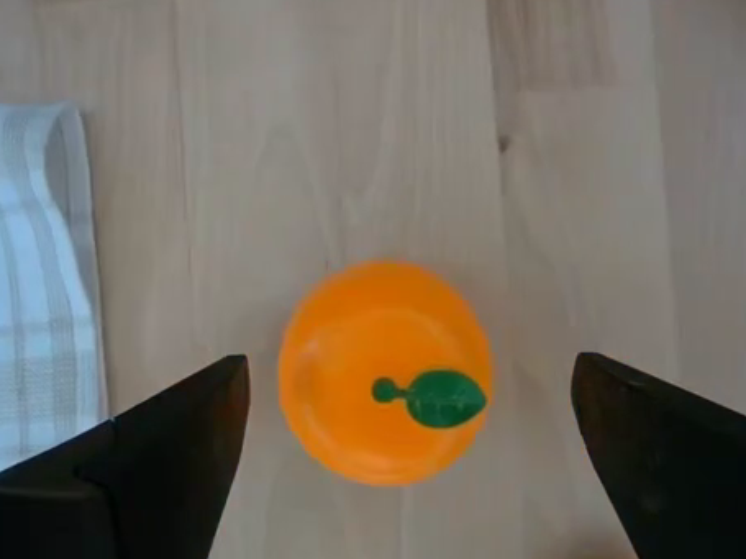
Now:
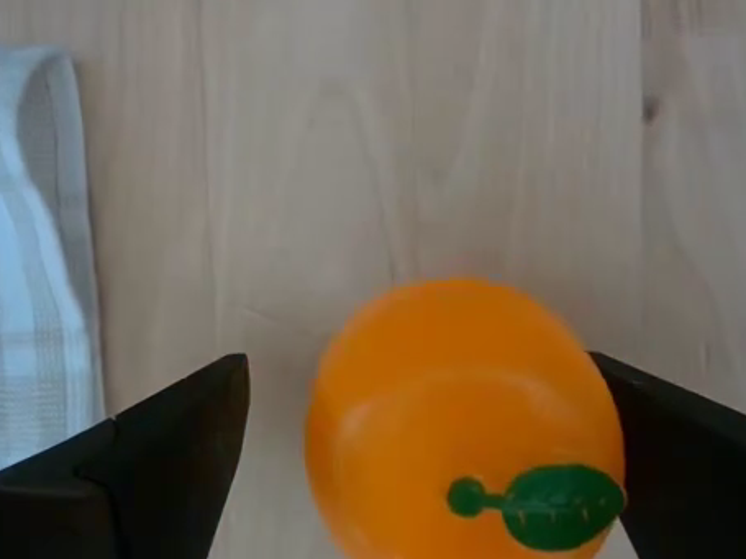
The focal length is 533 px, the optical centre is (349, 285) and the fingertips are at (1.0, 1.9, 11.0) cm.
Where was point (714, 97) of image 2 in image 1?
[548, 136]
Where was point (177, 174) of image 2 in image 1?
[163, 198]
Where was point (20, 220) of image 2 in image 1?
[41, 234]
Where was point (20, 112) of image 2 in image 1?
[46, 151]
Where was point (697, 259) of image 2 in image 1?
[542, 247]
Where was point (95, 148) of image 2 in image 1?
[99, 178]
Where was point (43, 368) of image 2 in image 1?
[56, 350]
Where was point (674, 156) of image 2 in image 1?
[523, 176]
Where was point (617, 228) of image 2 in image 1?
[486, 226]
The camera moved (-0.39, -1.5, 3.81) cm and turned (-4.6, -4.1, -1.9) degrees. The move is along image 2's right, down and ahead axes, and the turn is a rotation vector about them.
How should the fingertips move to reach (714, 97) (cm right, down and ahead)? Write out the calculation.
Match in image 1: (548, 136)
Lens distortion: small
With the camera's turn undone = (548, 136) rotated by (4.6, 4.1, 1.9) degrees = (605, 91)
Parallax in x = 605 − 714 = -109 px
Pixels from centre = 605 − 349 = 256 px
Depth = (focal length × move right − pixels from centre × move ahead) / parallax = (533 × (-0.39) − 256 × 3.81) / (-109) = (-207.87 − 975.36) / (-109) = -1183.23 / (-109) = 10.9 cm
Right of the camera = (x − centre x) × depth / focal length = (714 − 349) × 10.9 / 533 = 7.5 cm
Down from the camera = (y − centre y) × depth / focal length = (97 − 285) × 10.9 / 533 = -3.8 cm
Offset = (right, down, depth) − fingertips = (7.5, -3.8, 10.9) − (1.0, 1.9, 11.0) = (6.5, -5.7, -0.1) cm
Between the fingers? no
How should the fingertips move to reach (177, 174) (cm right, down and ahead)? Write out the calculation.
Match in image 1: (163, 198)
Lens distortion: small
With the camera's turn undone = (163, 198) rotated by (4.6, 4.1, 1.9) degrees = (206, 150)
Parallax in x = 206 − 177 = 29 px
Pixels from centre = 206 − 349 = -143 px
Depth = (focal length × move right − pixels from centre × move ahead) / parallax = (533 × (-0.39) − (-143) × 3.81) / 29 = (-207.87 − (-544.83)) / 29 = 336.96 / 29 = 11.6 cm
Right of the camera = (x − centre x) × depth / focal length = (177 − 349) × 11.6 / 533 = -3.7 cm
Down from the camera = (y − centre y) × depth / focal length = (174 − 285) × 11.6 / 533 = -2.4 cm
Offset = (right, down, depth) − fingertips = (-3.7, -2.4, 11.6) − (1.0, 1.9, 11.0) = (-4.7, -4.3, 0.6) cm
Between the fingers? no
